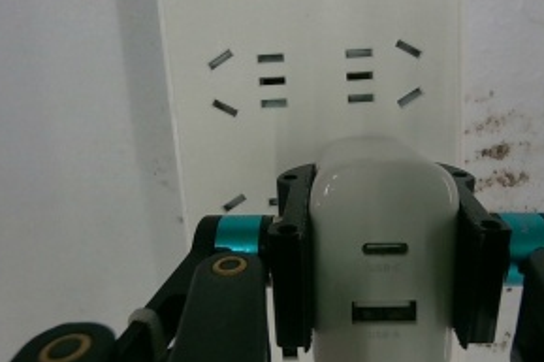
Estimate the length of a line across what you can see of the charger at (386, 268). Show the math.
Physical span ≈ 2.8 cm
Endpoints: (315, 264), (452, 272)
Span in pixels = √((452 − 315)² + (272 − 264)²) = 137 px
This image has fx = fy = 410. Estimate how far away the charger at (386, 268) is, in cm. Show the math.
Distance from the camera = focal length × physical span ÷ span in pixels = 410 × 2.8 ÷ 137 = 8.4 cm
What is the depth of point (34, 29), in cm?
14.1
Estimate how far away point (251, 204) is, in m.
0.124
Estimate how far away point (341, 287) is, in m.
0.084
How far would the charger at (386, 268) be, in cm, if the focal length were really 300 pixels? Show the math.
Distance from the camera = focal length × physical span ÷ span in pixels = 300 × 2.8 ÷ 137 = 6.1 cm
